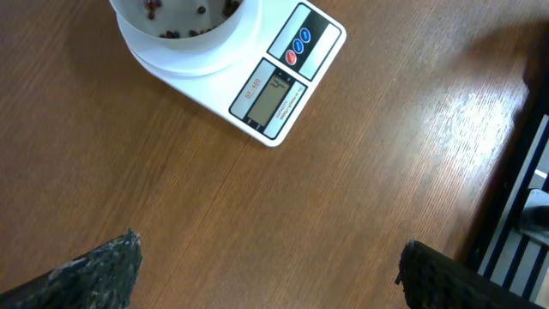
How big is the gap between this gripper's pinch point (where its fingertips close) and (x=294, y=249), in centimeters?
20.0

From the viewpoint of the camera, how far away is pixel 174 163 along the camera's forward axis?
0.29m

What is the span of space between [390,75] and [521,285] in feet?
0.82

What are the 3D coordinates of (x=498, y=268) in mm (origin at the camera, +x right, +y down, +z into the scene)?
(224, 113, 275)

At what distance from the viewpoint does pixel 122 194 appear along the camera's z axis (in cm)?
28.6

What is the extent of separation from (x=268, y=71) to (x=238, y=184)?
0.12m

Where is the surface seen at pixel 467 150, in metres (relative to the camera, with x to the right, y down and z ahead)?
(0.209, -0.005, 0.300)

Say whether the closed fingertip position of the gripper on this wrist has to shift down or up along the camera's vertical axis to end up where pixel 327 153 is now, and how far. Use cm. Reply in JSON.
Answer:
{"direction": "up", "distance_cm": 3.6}

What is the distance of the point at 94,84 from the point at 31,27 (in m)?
0.10

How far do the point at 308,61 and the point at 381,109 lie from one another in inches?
3.74

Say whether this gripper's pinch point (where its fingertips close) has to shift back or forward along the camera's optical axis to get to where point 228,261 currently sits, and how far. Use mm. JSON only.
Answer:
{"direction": "forward", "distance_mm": 186}

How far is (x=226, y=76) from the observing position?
0.914ft

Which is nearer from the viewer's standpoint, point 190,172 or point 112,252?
point 112,252

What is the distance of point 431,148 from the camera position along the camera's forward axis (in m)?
0.30

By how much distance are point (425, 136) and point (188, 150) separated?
0.26m

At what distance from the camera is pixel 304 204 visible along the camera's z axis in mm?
289

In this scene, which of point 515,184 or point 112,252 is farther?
point 515,184

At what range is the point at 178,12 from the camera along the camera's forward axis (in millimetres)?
267

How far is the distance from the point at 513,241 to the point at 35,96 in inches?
20.51

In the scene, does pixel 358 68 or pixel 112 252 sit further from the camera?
pixel 358 68

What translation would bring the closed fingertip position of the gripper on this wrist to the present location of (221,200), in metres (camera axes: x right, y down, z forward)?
(-0.054, 0.013, 0.193)

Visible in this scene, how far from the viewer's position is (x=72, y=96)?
11.73 inches

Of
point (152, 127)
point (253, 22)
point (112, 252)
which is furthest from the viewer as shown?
point (152, 127)

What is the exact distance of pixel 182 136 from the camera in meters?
0.29

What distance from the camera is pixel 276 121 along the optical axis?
282mm

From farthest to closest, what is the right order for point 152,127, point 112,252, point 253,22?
point 152,127, point 253,22, point 112,252

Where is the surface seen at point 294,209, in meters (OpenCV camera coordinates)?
(0.020, 0.056, 0.289)
